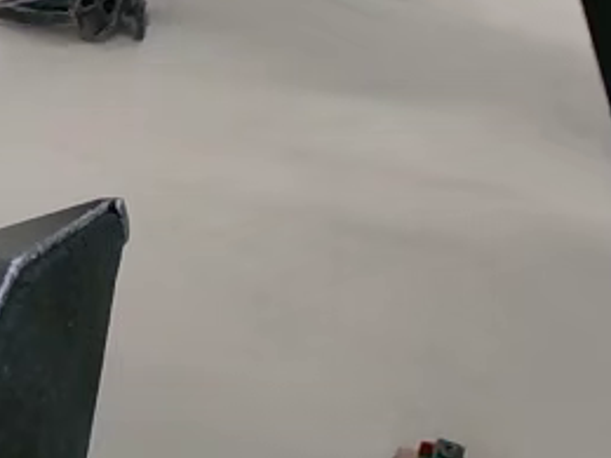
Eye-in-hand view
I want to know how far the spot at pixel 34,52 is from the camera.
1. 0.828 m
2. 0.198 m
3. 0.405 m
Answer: 3. 0.405 m
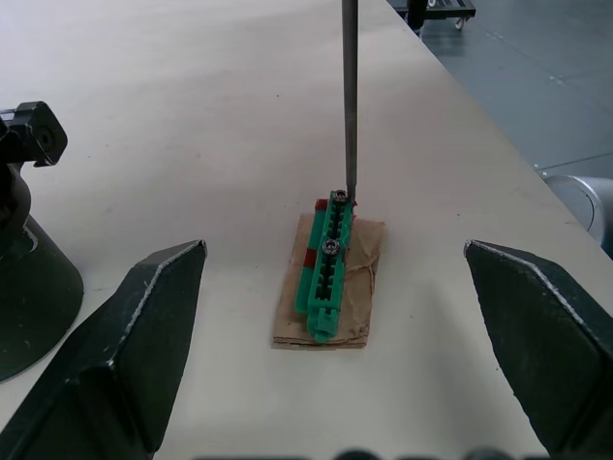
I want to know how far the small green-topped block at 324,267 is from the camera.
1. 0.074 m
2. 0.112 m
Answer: 2. 0.112 m
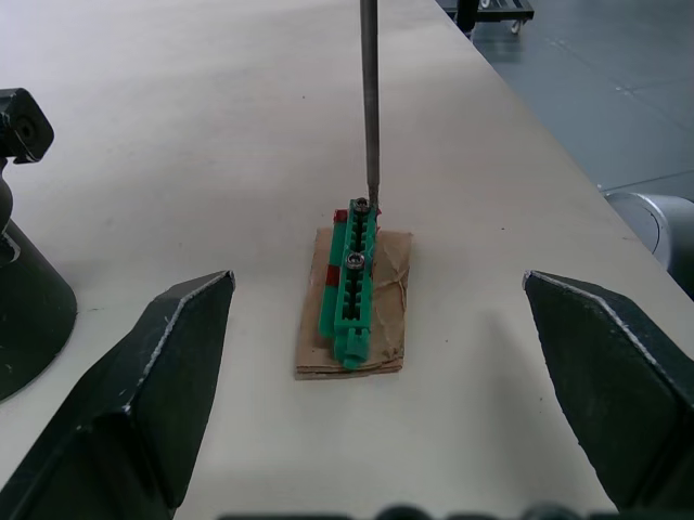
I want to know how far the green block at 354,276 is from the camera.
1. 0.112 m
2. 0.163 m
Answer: 1. 0.112 m
